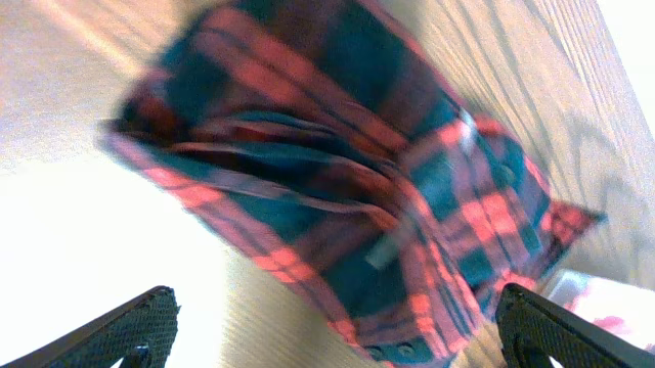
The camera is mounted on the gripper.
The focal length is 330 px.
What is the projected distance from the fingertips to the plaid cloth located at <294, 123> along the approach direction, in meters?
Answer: approximately 0.112 m
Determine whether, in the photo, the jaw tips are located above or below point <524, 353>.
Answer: above
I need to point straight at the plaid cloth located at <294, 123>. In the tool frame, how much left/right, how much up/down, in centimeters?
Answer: 2.0 cm to the left / 2.1 cm up
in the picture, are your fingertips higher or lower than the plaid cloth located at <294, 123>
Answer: lower
